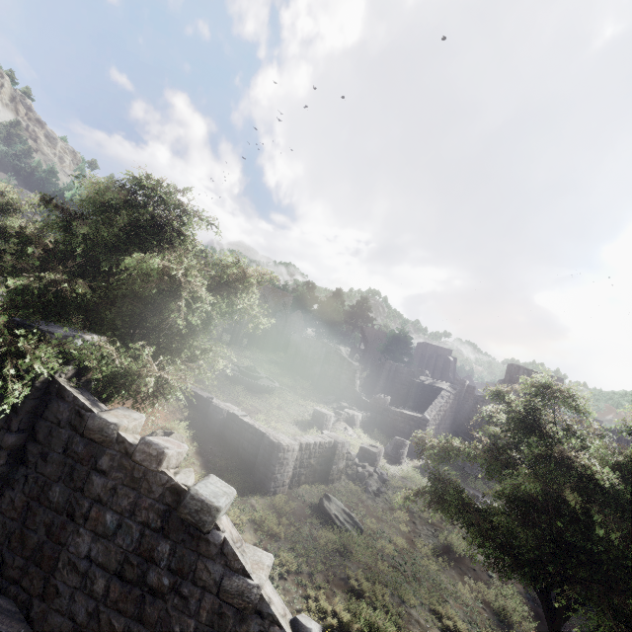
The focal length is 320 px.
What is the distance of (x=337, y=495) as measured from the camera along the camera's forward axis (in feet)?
57.2

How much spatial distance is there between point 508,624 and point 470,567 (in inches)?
98.5

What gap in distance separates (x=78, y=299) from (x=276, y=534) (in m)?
11.0

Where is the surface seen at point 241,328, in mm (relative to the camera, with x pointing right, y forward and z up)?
(-10411, 44125, -1724)

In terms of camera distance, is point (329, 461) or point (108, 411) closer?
point (108, 411)

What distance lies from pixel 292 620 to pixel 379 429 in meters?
29.1

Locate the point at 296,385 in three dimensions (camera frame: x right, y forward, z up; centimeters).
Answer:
(-222, 3641, -802)

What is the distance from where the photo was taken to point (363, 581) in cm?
1153

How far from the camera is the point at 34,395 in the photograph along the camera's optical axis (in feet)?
20.7

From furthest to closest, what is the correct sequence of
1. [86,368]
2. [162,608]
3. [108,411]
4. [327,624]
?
1. [327,624]
2. [86,368]
3. [108,411]
4. [162,608]

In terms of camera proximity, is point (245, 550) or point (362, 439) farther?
point (362, 439)

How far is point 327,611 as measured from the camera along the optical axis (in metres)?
9.80

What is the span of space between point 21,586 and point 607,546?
12201mm

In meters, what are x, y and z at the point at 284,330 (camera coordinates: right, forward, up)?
(-4.92, 50.03, -2.27)

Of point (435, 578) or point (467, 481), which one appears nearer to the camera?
point (435, 578)

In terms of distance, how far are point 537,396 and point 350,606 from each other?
359 inches

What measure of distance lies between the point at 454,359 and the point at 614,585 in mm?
43841

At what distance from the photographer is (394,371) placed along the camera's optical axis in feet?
144

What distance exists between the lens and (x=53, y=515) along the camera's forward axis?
5988 mm

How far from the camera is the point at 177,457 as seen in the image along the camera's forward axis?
6285mm

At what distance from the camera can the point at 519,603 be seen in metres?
13.2

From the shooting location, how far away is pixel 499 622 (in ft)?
41.4

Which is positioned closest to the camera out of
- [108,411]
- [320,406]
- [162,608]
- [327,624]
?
[162,608]
